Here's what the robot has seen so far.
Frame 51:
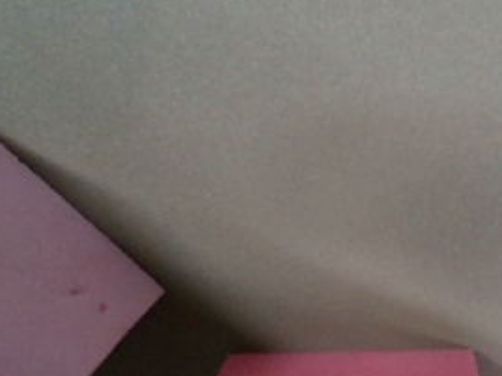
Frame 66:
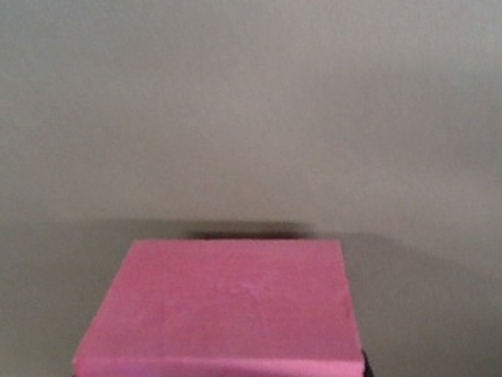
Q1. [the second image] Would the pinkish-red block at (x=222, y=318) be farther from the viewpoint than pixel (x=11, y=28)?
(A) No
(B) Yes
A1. A

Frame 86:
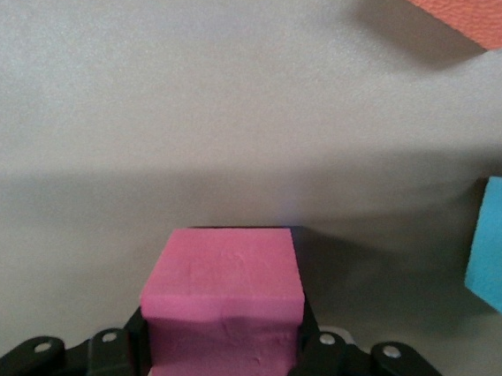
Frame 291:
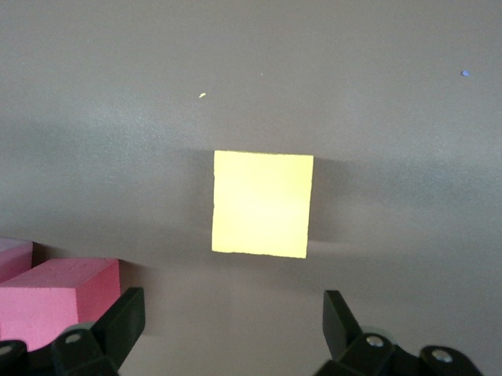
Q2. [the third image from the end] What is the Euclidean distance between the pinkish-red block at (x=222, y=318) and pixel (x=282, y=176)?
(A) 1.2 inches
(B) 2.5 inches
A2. B

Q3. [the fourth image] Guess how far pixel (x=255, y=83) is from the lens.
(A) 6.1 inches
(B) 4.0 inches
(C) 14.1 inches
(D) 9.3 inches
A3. D

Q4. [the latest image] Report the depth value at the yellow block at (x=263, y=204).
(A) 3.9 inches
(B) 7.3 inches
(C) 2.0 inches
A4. B

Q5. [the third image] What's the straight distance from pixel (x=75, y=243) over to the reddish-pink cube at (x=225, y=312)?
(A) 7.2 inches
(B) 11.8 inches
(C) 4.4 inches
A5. C

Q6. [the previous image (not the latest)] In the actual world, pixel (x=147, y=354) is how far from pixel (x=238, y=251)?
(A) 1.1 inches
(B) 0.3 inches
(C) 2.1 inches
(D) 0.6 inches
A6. C

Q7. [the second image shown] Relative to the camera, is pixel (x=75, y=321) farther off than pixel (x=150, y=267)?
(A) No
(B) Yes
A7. B

